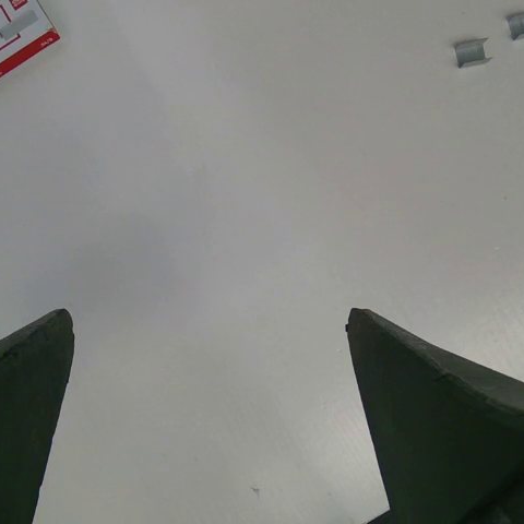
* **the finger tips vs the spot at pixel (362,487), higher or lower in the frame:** higher
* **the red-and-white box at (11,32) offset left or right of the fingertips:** 0.125 m to the left
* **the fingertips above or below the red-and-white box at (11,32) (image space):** below
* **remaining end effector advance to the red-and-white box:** 0.217 m
